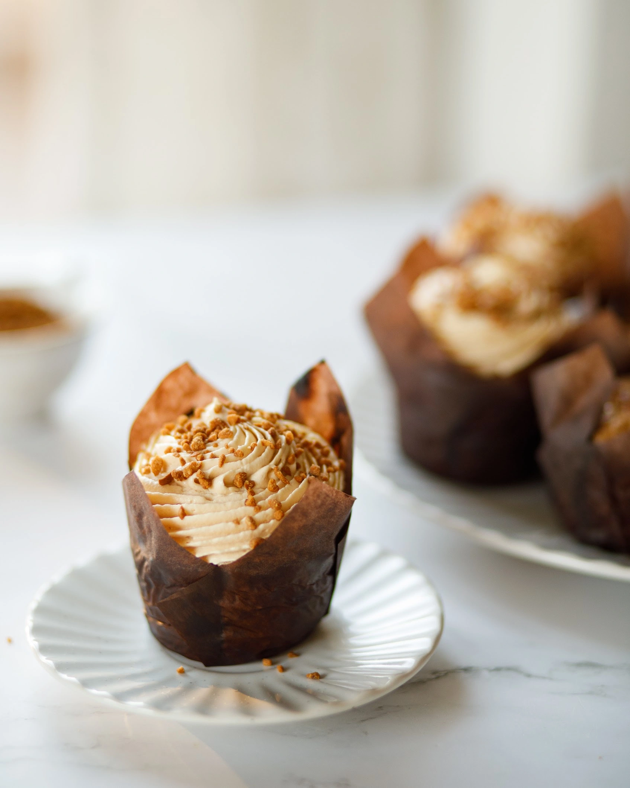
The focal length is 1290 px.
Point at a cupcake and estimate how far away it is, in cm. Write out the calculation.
Location: (238, 515)
Endpoints: (219, 664), (250, 409)
Apparent span = sqrt((250 - 219)^2 + (664 - 409)^2) = 257 px
Physical span ≈ 9.1 cm
Distance = focal length * physical span / apparent span = 1290 * 9.1 / 257 = 45.7 cm
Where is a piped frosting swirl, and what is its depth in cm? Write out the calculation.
Location: (231, 477)
Endpoints: (148, 495), (332, 452)
Apparent span = sqrt((332 - 148)^2 + (495 - 452)^2) = 189 px
Physical span ≈ 6.8 cm
Distance = focal length * physical span / apparent span = 1290 * 6.8 / 189 = 46.4 cm
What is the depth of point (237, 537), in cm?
45.1
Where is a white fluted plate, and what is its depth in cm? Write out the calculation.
Location: (250, 692)
Endpoints: (33, 648), (436, 642)
Apparent span = sqrt((436 - 33)^2 + (648 - 642)^2) = 403 px
Physical span ≈ 14.3 cm
Distance = focal length * physical span / apparent span = 1290 * 14.3 / 403 = 45.8 cm
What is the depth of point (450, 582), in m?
0.542
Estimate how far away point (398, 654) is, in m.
0.451
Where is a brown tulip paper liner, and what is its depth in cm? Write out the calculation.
Location: (260, 575)
Endpoints: (210, 665), (314, 367)
Apparent span = sqrt((314 - 210)^2 + (665 - 367)^2) = 316 px
Physical span ≈ 11.1 cm
Distance = focal length * physical span / apparent span = 1290 * 11.1 / 316 = 45.3 cm
